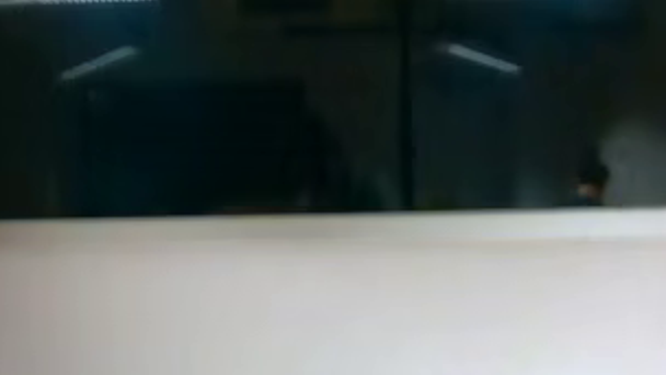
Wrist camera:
1. What depth would a depth sensor at the camera report for the spot at (270, 9)? A rough figure will do.
732 millimetres
2. What's the distance between the spot at (270, 9) and the spot at (180, 156)? A rough figure will do.
178 millimetres
3. Find the depth of the spot at (662, 205). A rough figure will do.
718 millimetres
